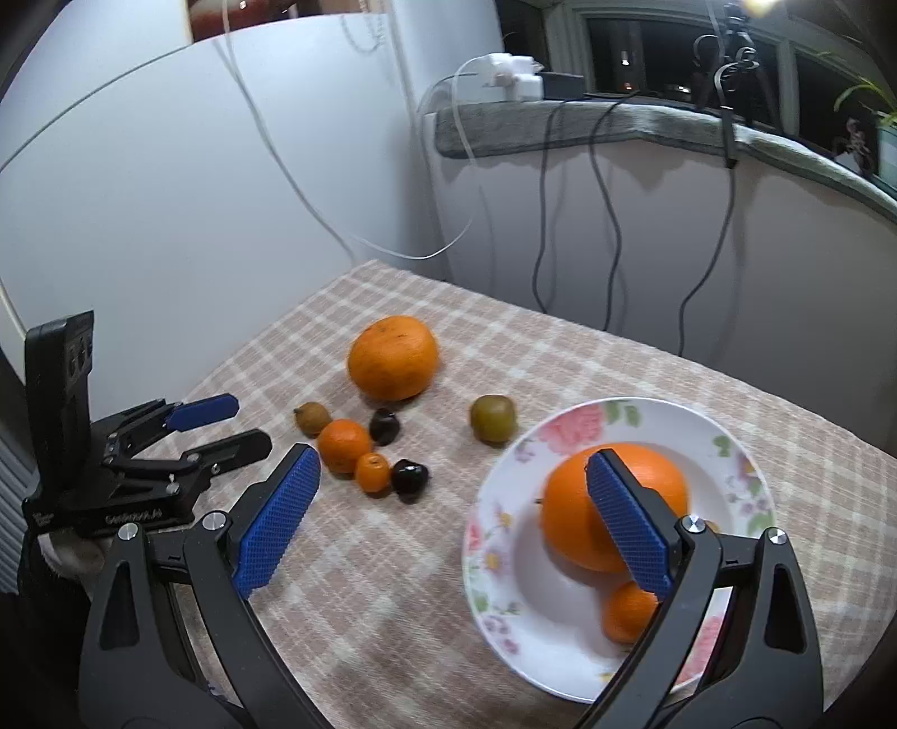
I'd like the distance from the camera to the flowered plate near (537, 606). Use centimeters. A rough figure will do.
13 cm

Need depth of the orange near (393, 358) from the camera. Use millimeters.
247 mm

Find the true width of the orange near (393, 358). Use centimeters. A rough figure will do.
7 cm

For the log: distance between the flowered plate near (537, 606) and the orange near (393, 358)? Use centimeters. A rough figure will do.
19 cm

